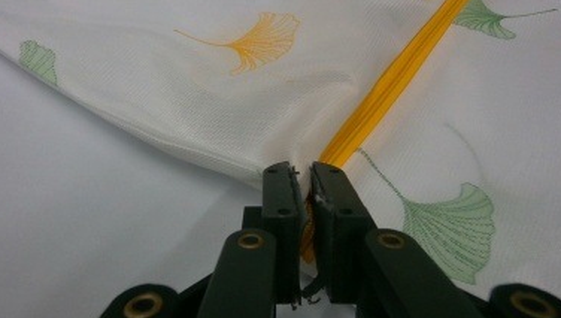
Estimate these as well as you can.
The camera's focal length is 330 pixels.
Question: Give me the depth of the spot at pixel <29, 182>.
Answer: 0.137 m

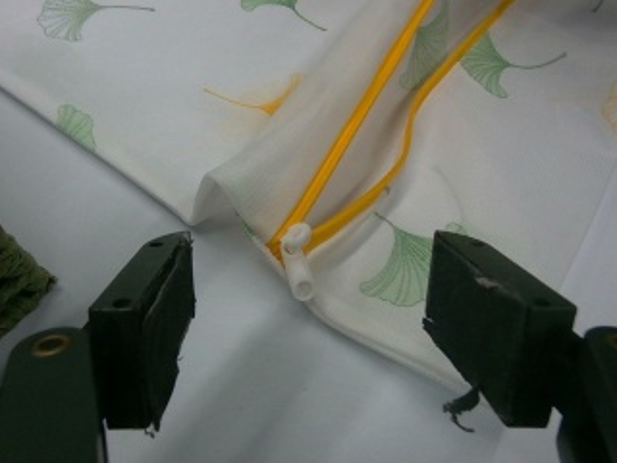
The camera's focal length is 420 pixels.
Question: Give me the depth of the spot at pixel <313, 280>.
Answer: 0.146 m

